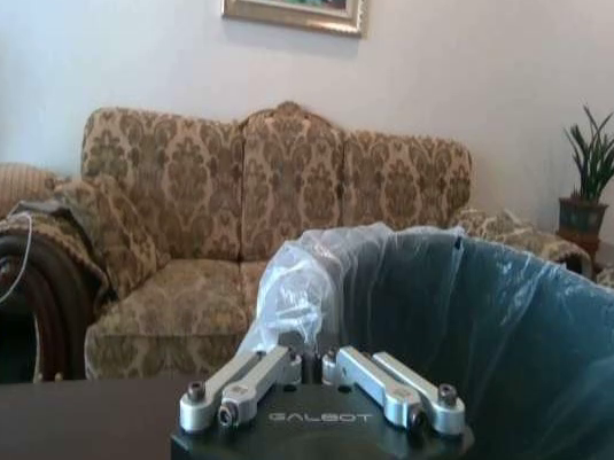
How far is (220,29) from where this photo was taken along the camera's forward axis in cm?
199.7

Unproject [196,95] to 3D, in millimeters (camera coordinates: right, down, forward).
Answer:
(-610, -558, 2016)

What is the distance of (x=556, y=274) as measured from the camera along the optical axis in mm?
251

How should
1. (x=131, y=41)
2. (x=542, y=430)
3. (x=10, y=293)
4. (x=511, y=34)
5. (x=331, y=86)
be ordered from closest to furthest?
(x=542, y=430) → (x=10, y=293) → (x=131, y=41) → (x=331, y=86) → (x=511, y=34)

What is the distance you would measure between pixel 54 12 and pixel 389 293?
218.8 cm

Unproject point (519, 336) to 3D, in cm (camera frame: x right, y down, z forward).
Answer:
(14.4, 5.4, 26.0)

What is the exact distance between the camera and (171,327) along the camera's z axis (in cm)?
121.5

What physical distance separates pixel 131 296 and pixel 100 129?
712 mm

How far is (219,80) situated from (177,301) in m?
1.091

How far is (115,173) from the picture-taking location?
1.660 metres

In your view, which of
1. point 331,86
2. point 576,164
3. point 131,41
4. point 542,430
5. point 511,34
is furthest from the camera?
point 576,164

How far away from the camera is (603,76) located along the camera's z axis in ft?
8.670

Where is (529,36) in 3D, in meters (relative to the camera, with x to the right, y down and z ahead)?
(1.450, -0.951, 2.456)

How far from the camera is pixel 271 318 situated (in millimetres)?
212

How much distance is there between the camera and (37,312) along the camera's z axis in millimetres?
1127

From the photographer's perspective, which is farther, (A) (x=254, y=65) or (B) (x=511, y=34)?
(B) (x=511, y=34)

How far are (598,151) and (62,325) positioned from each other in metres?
2.984

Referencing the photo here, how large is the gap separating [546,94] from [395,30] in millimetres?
1153

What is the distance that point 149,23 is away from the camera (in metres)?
1.902

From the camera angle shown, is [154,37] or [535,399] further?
[154,37]

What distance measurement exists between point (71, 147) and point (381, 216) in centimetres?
165.8

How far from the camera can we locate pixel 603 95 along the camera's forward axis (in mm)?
2670

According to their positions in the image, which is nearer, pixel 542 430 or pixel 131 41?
pixel 542 430
